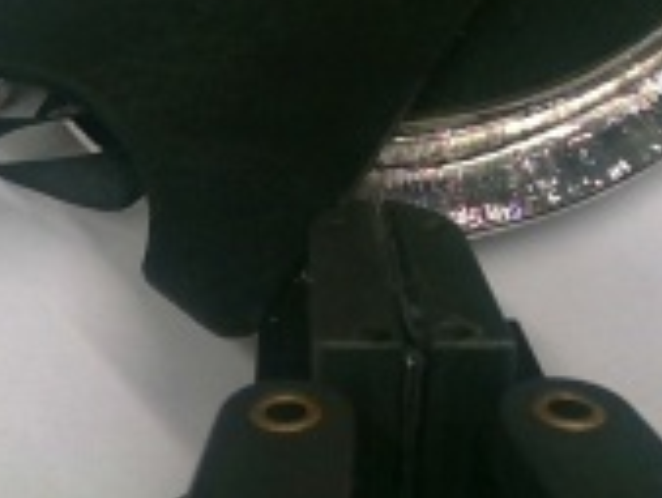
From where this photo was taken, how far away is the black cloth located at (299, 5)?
about 127 millimetres
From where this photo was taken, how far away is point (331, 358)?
about 72 millimetres
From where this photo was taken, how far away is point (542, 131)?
about 122 millimetres
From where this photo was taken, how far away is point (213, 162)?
about 97 millimetres
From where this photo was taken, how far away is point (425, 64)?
about 110 millimetres
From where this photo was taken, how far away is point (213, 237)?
about 93 millimetres
